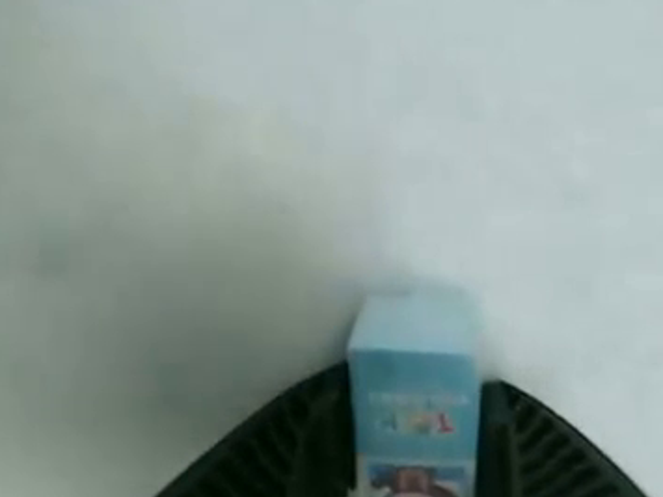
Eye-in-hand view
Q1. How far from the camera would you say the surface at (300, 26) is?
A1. 10.2 cm.

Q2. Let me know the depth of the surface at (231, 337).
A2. 11.8 cm.

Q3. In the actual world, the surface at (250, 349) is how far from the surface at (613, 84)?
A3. 5.9 cm.

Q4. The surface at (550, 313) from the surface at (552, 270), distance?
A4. 0.6 cm.

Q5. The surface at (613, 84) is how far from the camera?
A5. 9.9 cm.

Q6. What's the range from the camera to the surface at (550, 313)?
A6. 11.0 cm.

